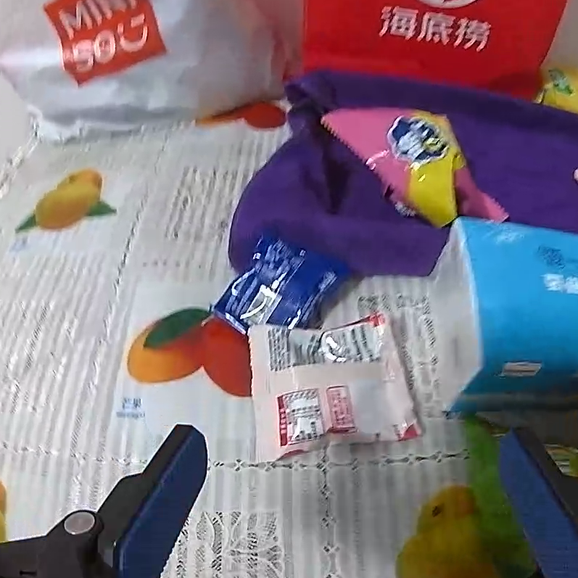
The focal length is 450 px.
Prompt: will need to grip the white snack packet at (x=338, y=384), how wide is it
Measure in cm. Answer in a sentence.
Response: In reality, the white snack packet at (x=338, y=384) is 7.5 centimeters wide.

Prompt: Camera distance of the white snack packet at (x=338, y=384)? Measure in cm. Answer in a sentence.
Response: In this image, the depth of the white snack packet at (x=338, y=384) is roughly 20.6 centimeters.

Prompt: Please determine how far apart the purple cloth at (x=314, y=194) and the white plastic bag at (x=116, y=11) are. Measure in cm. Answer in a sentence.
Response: The vector from the purple cloth at (x=314, y=194) to the white plastic bag at (x=116, y=11) has a length of 22.2 centimeters.

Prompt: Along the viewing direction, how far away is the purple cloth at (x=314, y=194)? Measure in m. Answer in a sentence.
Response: Along the camera's viewing axis, the purple cloth at (x=314, y=194) is 0.262 meters out.

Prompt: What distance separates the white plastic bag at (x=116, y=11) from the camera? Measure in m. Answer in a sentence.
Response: The white plastic bag at (x=116, y=11) appears at a camera distance of 0.244 meters.

